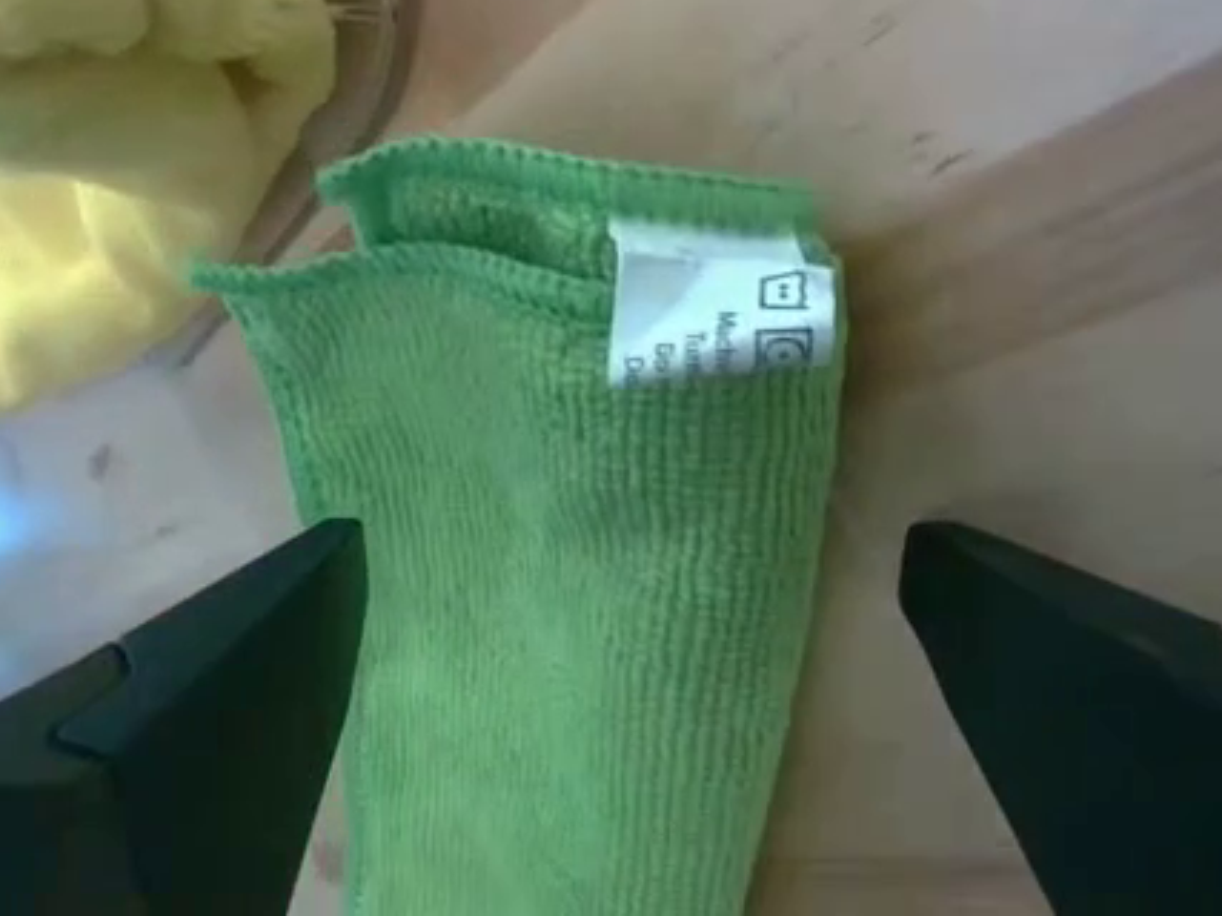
distance from camera to the white care label?
3.9 inches.
To grasp the white care label, what opening width is needed?
0.6 inches.
Length of the white care label?
0.9 inches.
